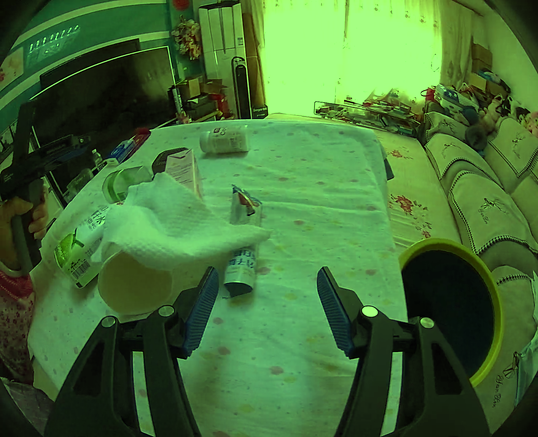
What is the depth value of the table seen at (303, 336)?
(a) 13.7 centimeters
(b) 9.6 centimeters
(a) 13.7 centimeters
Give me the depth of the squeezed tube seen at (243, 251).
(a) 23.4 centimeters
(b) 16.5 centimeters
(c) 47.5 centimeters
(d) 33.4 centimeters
(b) 16.5 centimeters
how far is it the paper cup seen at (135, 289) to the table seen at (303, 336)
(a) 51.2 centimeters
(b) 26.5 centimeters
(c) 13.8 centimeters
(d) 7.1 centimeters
(c) 13.8 centimeters
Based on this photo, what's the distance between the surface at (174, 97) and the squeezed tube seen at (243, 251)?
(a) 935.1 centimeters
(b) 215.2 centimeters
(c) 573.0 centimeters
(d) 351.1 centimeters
(b) 215.2 centimeters
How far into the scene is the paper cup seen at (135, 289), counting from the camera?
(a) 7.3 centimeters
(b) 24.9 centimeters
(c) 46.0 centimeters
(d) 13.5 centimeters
(d) 13.5 centimeters
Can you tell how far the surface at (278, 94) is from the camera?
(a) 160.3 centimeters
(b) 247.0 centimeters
(b) 247.0 centimeters
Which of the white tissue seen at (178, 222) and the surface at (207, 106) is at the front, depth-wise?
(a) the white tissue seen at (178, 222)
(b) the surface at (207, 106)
(a) the white tissue seen at (178, 222)
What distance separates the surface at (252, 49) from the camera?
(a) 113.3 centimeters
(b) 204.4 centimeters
(b) 204.4 centimeters
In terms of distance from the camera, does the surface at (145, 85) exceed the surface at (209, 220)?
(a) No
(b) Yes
(b) Yes
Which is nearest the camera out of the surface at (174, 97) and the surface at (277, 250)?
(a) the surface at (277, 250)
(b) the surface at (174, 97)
(a) the surface at (277, 250)
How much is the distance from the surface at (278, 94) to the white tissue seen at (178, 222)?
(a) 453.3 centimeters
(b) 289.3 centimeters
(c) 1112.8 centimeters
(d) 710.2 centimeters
(b) 289.3 centimeters
